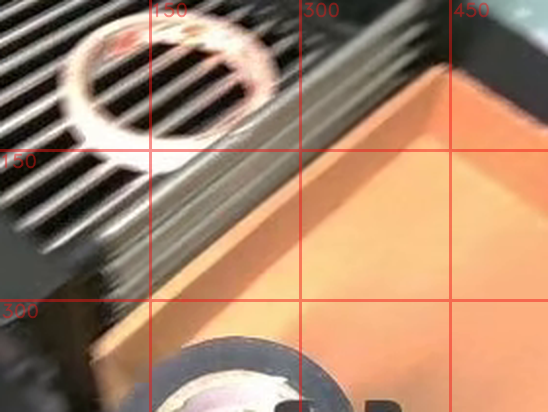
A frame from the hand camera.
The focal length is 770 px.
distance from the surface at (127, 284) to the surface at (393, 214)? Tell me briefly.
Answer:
Somewhere around 137 millimeters.
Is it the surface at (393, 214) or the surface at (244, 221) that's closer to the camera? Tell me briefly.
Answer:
The nearer one is the surface at (244, 221).
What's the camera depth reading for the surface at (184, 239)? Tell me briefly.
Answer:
Depth: 261 millimeters.
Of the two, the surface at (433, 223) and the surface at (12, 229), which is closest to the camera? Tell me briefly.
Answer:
The surface at (12, 229) is nearer.
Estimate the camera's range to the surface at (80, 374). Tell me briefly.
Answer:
Looks like 242 millimeters.
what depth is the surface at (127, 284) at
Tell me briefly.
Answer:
Roughly 244 millimeters.
